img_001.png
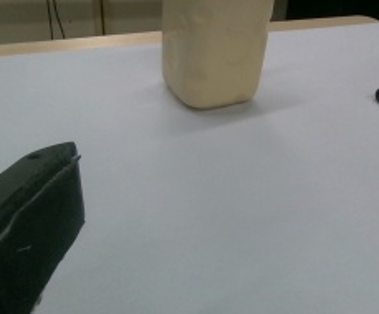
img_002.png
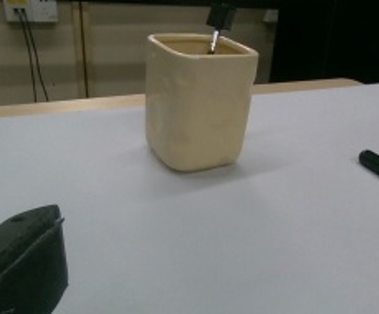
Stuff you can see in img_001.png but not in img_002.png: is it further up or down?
down
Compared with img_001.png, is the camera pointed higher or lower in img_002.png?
higher
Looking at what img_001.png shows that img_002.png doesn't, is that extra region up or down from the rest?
down
